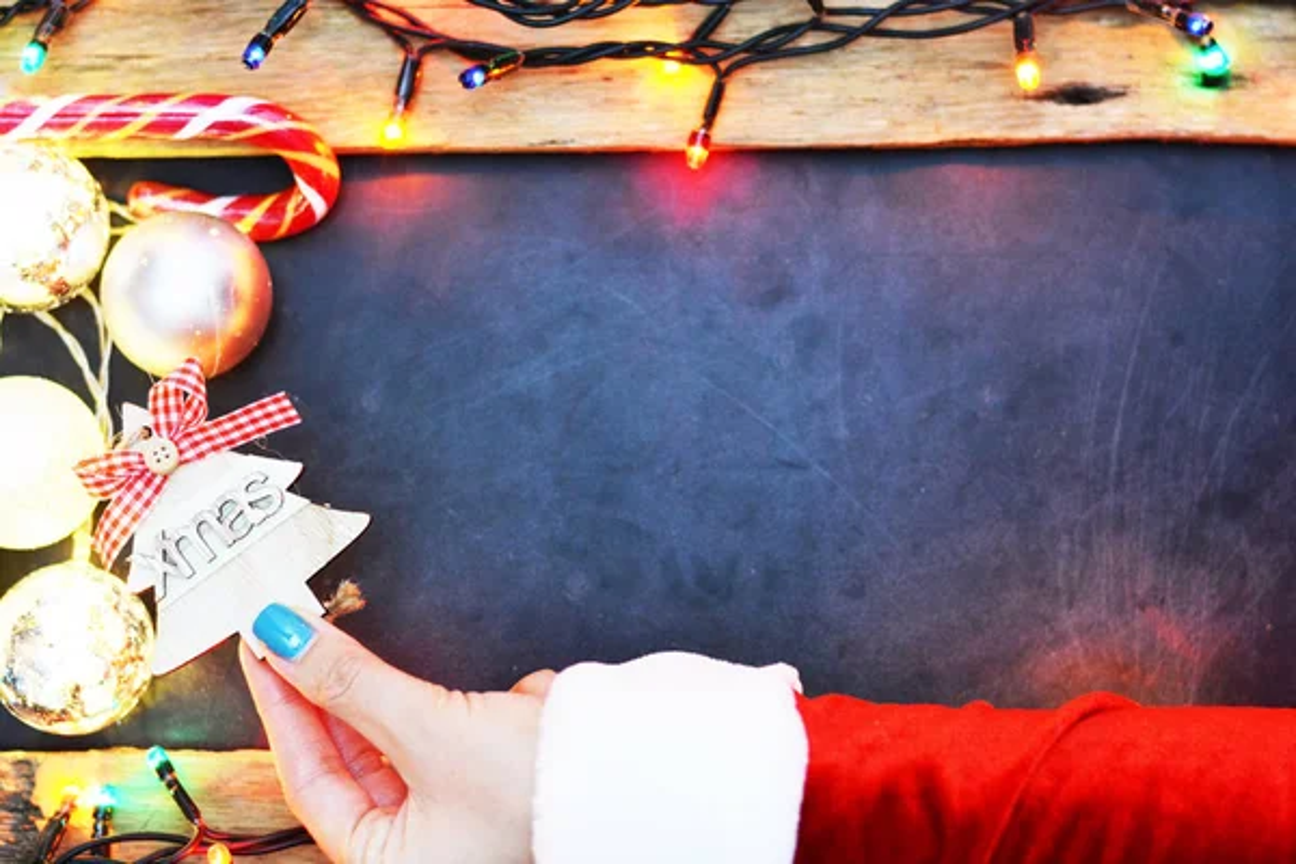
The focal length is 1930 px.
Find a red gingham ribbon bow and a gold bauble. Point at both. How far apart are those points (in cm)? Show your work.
Red gingham ribbon bow: pixel (189, 443), depth ≈ 60.4 cm
Gold bauble: pixel (186, 294), depth ≈ 60.5 cm
Difference across the image ≈ 4.7 cm
Depth difference = 60.5 - 60.4 = 0.1 cm
Total distance = √(difference across the image² + depth difference²) = √(4.7² + 0.1²) = 4.7 cm
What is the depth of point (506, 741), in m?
0.55
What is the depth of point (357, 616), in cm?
65.2
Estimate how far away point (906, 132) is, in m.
0.66
